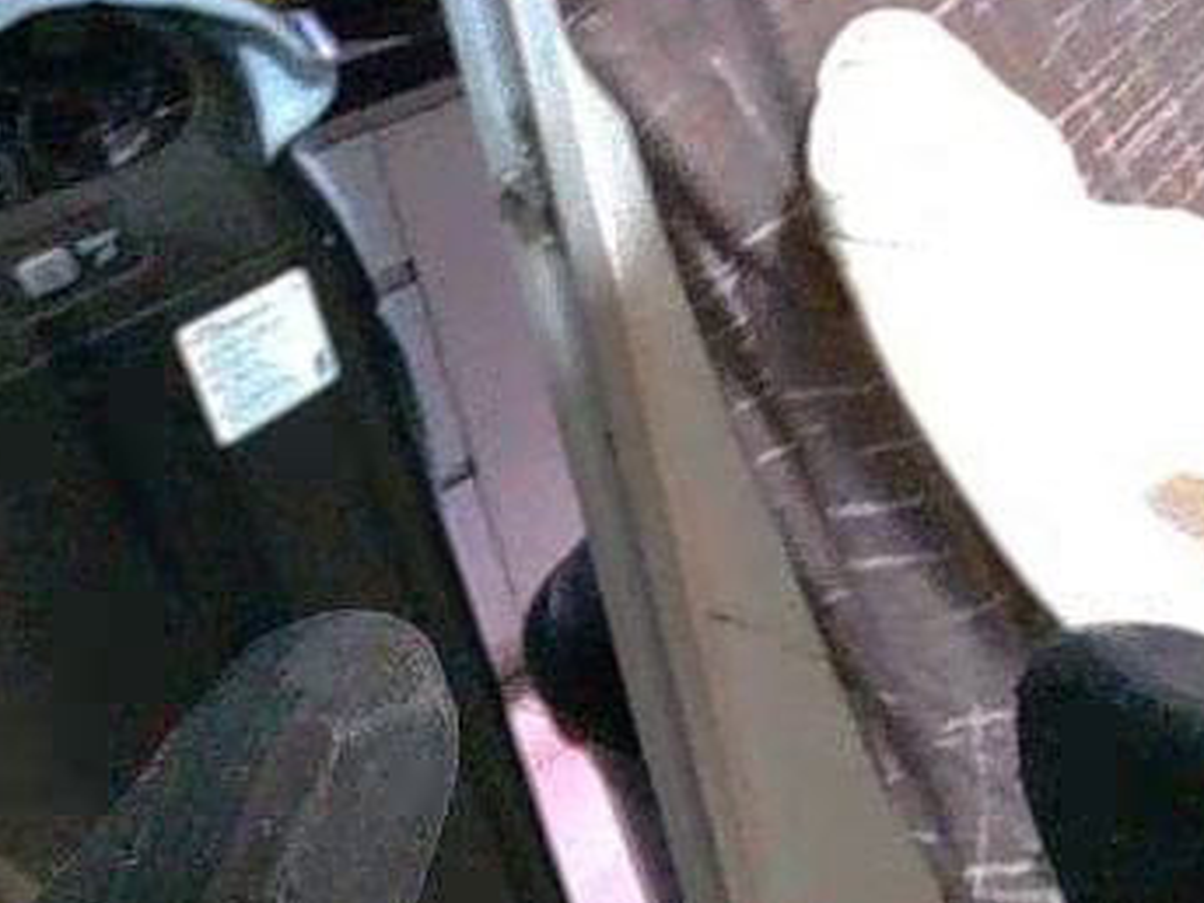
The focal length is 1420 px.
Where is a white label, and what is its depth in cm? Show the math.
Pixel: (257, 358)
Edge pixels: (232, 301), (287, 410)
Size in the image = sqrt((287 - 232)^2 + (410 - 301)^2) = 122 px
True size ≈ 4.5 cm
Distance from the camera = focal length * true size / size in the image = 1420 * 4.5 / 122 = 52.4 cm
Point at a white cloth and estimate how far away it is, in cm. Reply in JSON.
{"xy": [281, 54], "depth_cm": 53.4}
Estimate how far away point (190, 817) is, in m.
0.072
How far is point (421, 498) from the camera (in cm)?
60.1
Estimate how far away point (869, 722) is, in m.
0.379
